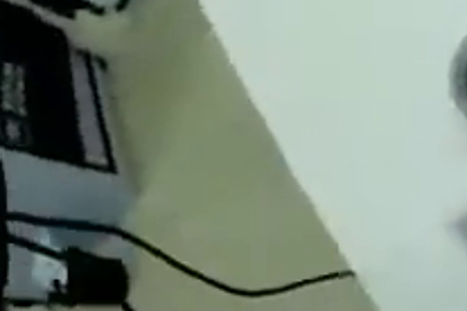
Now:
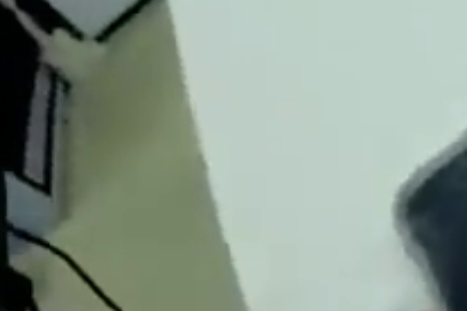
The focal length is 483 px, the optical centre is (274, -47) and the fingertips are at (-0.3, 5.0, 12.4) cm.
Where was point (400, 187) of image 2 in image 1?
[452, 62]
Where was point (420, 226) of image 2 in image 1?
out of view
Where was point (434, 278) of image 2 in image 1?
out of view
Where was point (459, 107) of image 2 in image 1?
out of view
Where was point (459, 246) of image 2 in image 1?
out of view
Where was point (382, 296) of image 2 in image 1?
[463, 184]
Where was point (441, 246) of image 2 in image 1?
out of view
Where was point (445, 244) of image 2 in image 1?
out of view
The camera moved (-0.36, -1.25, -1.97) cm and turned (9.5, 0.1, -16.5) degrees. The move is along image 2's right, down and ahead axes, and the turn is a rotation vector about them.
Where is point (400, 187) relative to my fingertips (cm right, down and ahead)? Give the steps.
Same point in image 1: (452, 62)
Lens distortion: too large to triangulate
Estimated depth ≈ 24.7 cm
Right of the camera ≈ 7.2 cm
Down from the camera ≈ 13.5 cm
From the fingertips = (right, down, depth) − fingertips = (7.2, 13.5, 24.7) − (-0.3, 5.0, 12.4) = (7.5, 8.5, 12.3) cm
Between the fingers? no
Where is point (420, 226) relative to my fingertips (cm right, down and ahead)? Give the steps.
Same point in image 1: out of view, so can't triangulate
Estimated depth ≈ 22.0 cm
Right of the camera ≈ 7.9 cm
Down from the camera ≈ 14.7 cm
From the fingertips = (right, down, depth) − fingertips = (7.9, 14.7, 22.0) − (-0.3, 5.0, 12.4) = (8.2, 9.7, 9.6) cm
Between the fingers? no
